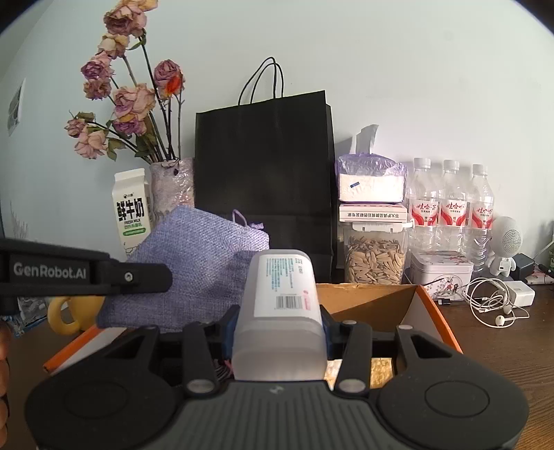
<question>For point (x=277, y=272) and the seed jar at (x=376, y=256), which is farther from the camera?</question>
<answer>The seed jar at (x=376, y=256).</answer>
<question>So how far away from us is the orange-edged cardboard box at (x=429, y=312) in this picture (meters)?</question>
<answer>About 0.219 meters.</answer>
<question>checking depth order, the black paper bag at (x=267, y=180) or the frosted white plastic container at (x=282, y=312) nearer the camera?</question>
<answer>The frosted white plastic container.</answer>
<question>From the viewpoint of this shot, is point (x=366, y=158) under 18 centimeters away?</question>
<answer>No.</answer>
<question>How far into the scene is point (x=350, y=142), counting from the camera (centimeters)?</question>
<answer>About 44.9 centimeters.</answer>
